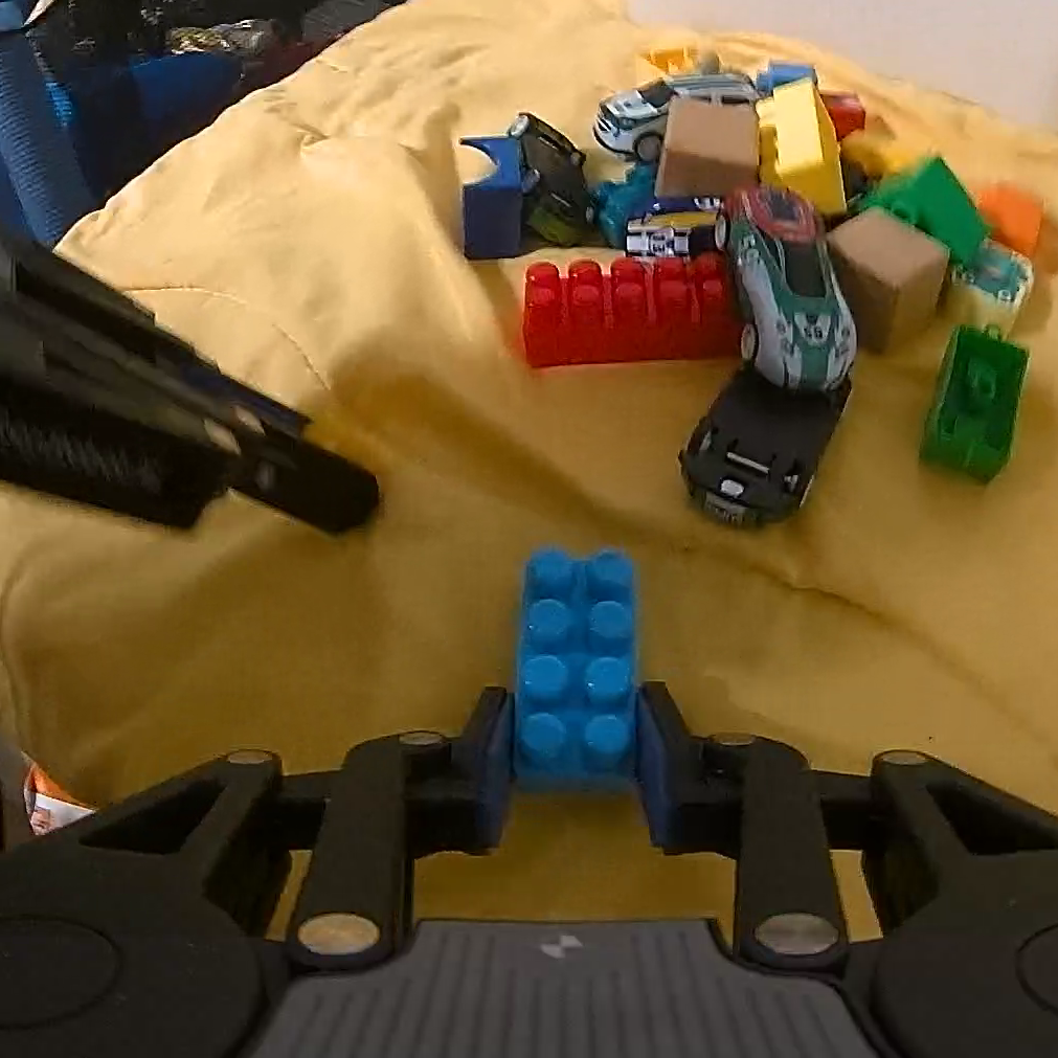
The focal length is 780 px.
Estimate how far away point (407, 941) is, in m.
0.06
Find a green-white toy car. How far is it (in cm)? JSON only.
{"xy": [792, 289], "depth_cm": 18.7}
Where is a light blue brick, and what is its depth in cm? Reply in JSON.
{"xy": [575, 660], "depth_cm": 14.0}
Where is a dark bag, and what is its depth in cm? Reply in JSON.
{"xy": [164, 32], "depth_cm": 73.3}
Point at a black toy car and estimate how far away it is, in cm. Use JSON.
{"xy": [756, 451], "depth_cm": 18.0}
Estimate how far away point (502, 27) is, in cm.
36.0
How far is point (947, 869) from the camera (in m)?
0.06
